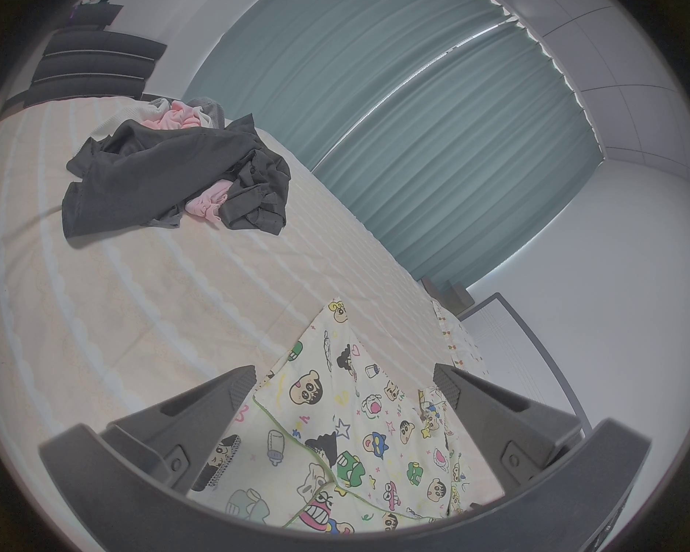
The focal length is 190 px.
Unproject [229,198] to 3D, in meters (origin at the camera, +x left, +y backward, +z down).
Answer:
(0.212, -0.302, -0.143)

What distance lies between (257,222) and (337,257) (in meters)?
0.266

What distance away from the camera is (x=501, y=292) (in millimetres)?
1238

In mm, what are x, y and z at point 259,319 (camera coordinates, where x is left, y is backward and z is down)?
(118, -247, 61)

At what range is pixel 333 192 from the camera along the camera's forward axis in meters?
1.385

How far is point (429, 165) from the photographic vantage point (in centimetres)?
119.5

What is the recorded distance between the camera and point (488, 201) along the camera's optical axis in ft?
4.028

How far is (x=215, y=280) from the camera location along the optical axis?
22.9 cm

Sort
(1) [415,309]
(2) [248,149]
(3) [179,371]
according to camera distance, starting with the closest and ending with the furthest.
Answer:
(3) [179,371] < (2) [248,149] < (1) [415,309]

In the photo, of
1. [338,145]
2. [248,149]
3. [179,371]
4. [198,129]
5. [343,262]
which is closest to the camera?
[179,371]

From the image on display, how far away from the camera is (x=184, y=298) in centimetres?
18.1

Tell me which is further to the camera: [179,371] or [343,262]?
[343,262]

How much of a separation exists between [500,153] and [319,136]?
54.46 inches

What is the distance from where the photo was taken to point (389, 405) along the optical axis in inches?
12.29

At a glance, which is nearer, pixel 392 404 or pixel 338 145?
pixel 392 404

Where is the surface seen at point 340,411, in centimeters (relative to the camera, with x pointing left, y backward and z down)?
(0.6, -23.3, 19.0)

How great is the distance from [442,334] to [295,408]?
0.933 metres

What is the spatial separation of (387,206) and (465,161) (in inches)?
27.49

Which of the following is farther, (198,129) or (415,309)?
(415,309)

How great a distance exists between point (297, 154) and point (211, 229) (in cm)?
132.4

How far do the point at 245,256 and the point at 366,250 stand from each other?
62.8 cm

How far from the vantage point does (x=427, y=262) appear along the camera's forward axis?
1558 mm

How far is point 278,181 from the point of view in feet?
1.285
